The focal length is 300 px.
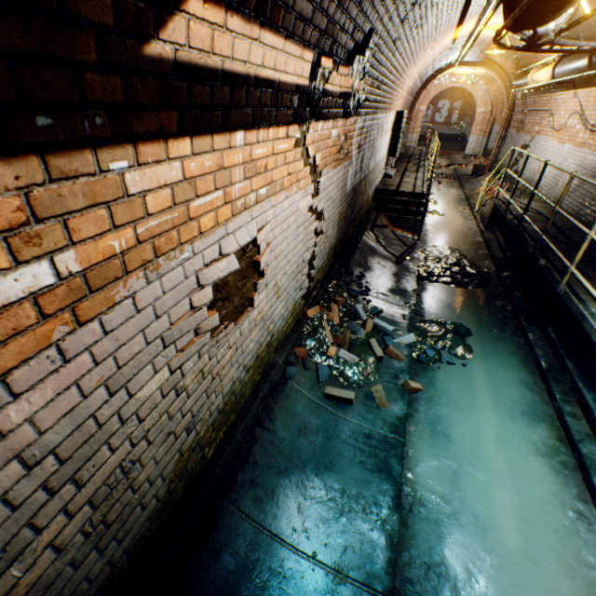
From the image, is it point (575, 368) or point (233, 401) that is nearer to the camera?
point (233, 401)

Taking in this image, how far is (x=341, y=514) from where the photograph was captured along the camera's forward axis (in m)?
2.43

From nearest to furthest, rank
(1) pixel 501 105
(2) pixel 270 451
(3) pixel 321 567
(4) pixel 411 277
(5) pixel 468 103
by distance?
1. (3) pixel 321 567
2. (2) pixel 270 451
3. (4) pixel 411 277
4. (1) pixel 501 105
5. (5) pixel 468 103

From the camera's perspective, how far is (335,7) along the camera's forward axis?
209 cm

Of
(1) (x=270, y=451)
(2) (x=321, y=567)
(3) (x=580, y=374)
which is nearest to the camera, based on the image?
(2) (x=321, y=567)

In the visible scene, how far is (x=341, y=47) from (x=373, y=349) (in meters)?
3.19

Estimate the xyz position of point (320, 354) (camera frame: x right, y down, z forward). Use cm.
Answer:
(28, 68, 361)

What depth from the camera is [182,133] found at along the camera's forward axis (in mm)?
1222

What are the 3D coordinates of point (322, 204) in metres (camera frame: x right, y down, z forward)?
(0.30, -1.13, 3.59)

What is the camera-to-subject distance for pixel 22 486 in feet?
3.18

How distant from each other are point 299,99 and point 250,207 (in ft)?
3.12

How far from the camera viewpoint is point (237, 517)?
2168mm

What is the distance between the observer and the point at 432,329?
15.4ft

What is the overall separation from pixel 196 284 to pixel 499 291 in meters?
6.19

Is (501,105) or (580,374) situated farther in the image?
(501,105)

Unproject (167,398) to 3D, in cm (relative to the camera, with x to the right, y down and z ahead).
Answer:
(-70, 53, 159)

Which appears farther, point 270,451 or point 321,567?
point 270,451

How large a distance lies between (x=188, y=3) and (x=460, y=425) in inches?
158

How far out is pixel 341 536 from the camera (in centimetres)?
230

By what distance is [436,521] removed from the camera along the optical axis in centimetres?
254

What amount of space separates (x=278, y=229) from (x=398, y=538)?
2723mm

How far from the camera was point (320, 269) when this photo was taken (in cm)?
436

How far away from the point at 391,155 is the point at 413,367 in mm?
8030
